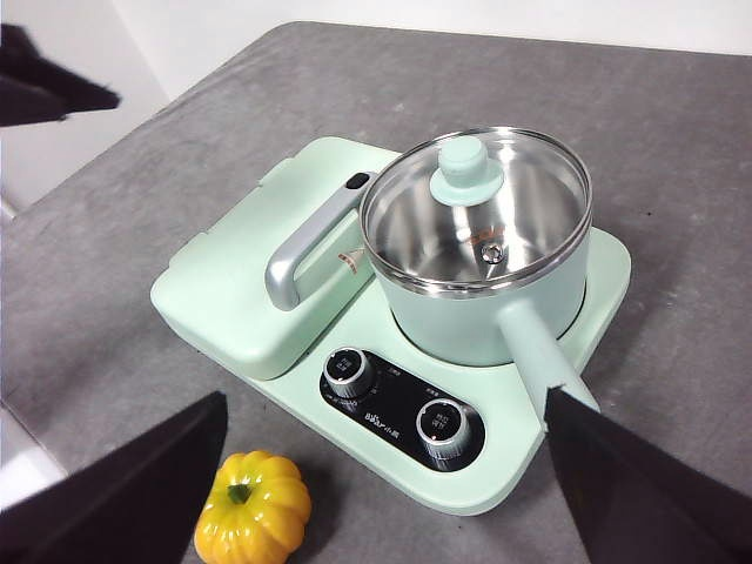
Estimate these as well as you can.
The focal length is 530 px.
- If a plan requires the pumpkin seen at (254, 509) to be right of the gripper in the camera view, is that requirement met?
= no
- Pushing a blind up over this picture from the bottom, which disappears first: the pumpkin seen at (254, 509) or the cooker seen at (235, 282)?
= the pumpkin
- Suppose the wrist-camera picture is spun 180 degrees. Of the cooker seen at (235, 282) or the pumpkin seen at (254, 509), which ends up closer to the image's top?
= the pumpkin
